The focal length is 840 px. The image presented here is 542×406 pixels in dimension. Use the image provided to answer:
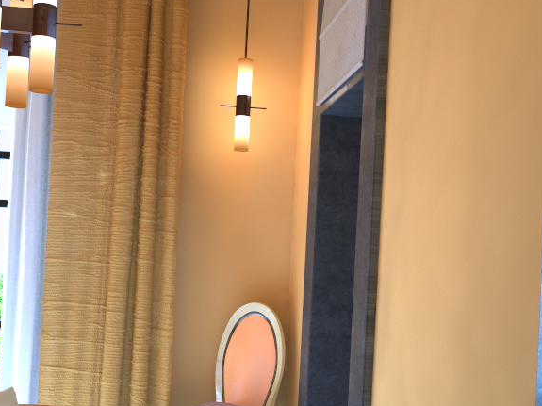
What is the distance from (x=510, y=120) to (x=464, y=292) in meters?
0.51

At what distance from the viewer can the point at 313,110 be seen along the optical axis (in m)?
4.58

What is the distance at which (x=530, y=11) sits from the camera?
2122mm

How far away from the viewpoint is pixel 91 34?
4.90 metres

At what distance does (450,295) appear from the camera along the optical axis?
250 centimetres

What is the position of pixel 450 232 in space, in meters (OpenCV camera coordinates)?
(0.54, 0.09, 2.54)

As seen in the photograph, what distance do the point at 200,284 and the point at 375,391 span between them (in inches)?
80.1

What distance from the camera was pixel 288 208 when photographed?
515cm

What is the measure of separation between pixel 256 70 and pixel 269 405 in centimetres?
203

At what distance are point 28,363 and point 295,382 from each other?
1.53 m

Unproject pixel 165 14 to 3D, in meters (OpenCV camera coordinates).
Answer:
(-0.62, -1.10, 4.97)

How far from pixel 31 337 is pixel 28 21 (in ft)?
7.19

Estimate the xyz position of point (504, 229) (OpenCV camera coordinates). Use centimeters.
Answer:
(60, 7, 216)

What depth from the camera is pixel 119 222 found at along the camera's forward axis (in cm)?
476

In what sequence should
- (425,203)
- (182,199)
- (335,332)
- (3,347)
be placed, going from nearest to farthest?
(425,203) < (335,332) < (3,347) < (182,199)

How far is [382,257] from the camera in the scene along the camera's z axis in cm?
323

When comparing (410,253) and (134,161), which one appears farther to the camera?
(134,161)

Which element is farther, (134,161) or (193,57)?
(193,57)

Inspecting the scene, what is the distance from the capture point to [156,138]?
191 inches

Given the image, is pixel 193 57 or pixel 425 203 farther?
pixel 193 57

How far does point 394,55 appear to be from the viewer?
129 inches

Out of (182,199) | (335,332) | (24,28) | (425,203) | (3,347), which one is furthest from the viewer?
(182,199)

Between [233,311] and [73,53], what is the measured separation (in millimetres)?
1781
